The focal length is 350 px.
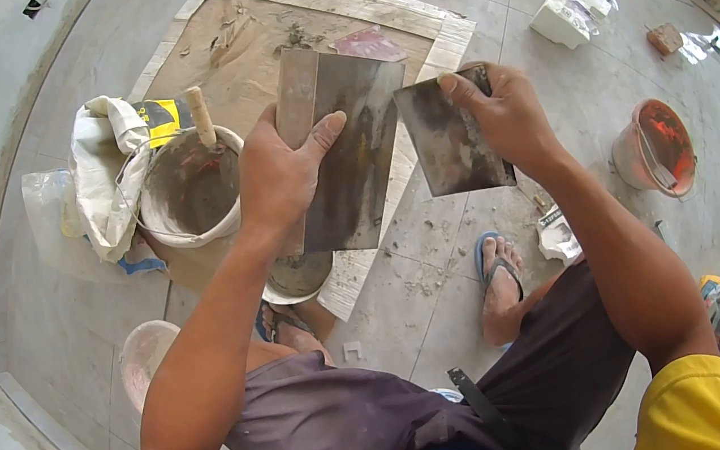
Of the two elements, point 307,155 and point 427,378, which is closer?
point 307,155

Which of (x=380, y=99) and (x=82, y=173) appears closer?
(x=380, y=99)

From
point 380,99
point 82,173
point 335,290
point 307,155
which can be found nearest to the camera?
point 307,155

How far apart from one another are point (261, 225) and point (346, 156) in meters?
0.108

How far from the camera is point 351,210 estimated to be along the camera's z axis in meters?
0.354

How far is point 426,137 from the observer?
327 millimetres

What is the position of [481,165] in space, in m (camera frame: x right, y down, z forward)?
(0.116, -0.060, 0.320)

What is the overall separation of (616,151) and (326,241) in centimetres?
80.7

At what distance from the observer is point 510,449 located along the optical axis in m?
0.360

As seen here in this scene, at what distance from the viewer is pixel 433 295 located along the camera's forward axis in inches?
28.90

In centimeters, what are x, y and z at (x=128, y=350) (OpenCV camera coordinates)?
(-50.8, 25.5, 60.0)

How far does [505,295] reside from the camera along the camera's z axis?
64.9 centimetres

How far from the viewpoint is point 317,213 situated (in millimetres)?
343

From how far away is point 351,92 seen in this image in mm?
303

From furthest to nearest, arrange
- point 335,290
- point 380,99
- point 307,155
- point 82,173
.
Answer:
point 335,290 > point 82,173 > point 380,99 > point 307,155

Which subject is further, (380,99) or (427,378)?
(427,378)

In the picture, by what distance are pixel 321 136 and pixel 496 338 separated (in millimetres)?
559

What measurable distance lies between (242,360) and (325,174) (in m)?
0.186

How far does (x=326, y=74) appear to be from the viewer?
28.9 cm

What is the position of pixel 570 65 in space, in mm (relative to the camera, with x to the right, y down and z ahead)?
(578, -469, 770)

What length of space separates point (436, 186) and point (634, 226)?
7.88 inches

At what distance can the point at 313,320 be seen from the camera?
732 millimetres

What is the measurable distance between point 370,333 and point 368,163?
0.491 meters
